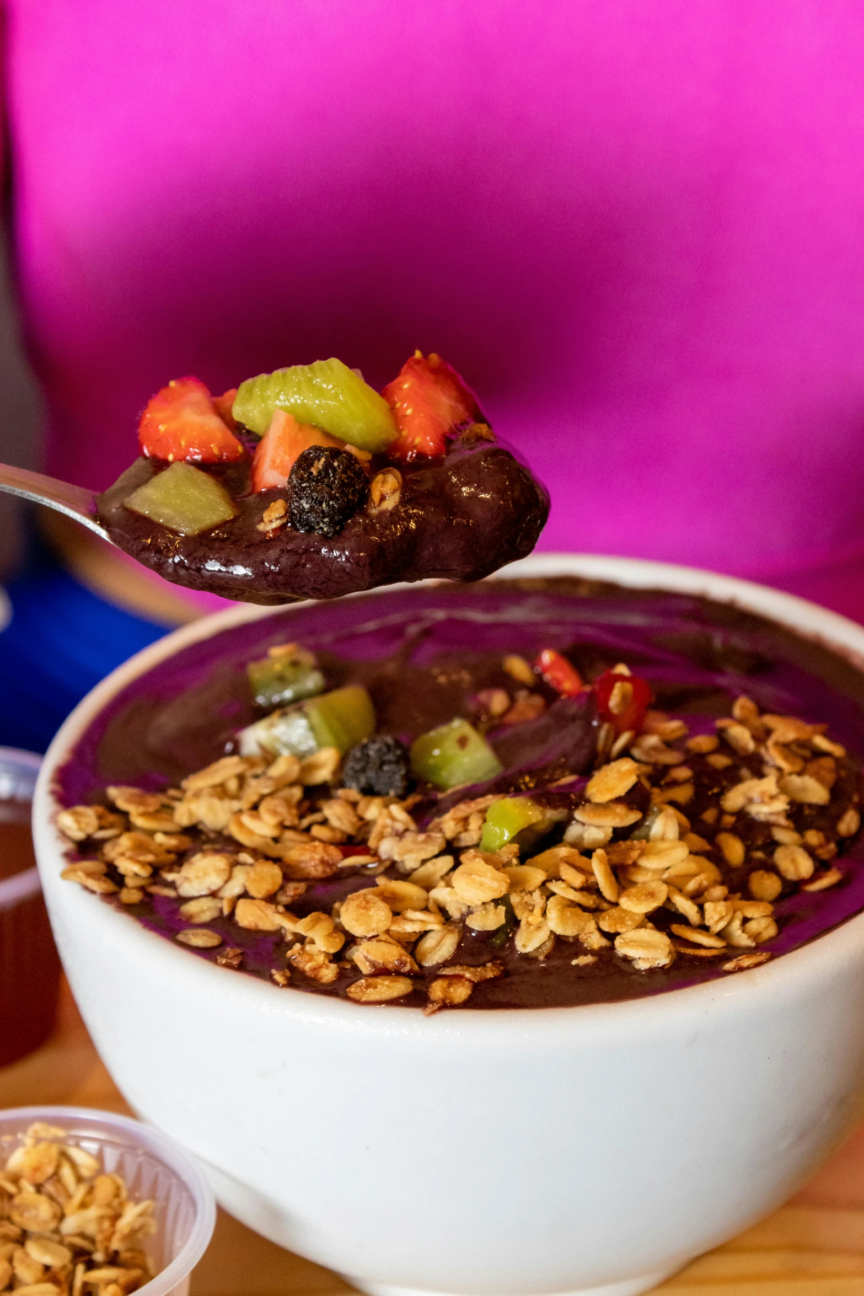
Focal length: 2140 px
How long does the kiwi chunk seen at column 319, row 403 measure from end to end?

roughly 0.8 inches

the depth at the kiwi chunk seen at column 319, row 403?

roughly 11.1 inches

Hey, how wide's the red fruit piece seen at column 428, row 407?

roughly 0.5 inches

